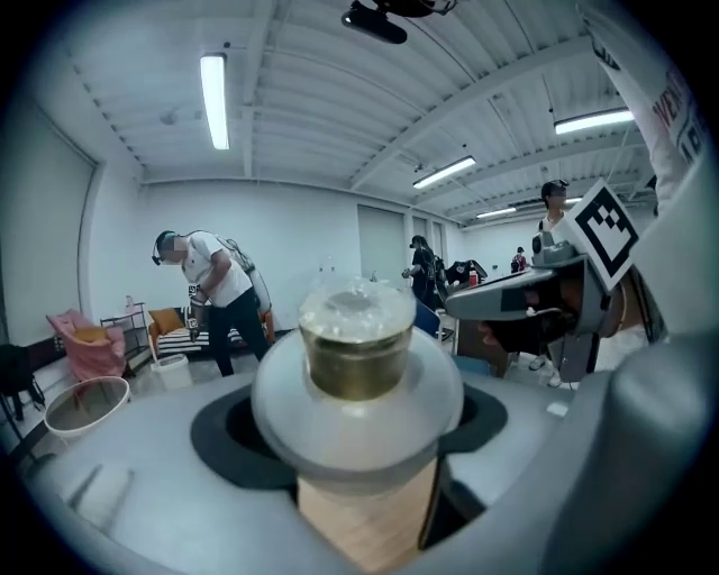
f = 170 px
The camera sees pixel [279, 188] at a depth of 2.74 metres.
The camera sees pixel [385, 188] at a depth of 3.64 metres.
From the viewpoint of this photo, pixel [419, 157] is 2.44 metres away.
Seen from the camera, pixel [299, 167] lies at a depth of 2.63 metres.
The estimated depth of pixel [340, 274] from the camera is 3.44 metres.
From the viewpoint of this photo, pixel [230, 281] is 1.06 metres away.
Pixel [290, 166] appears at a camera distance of 2.54 metres.
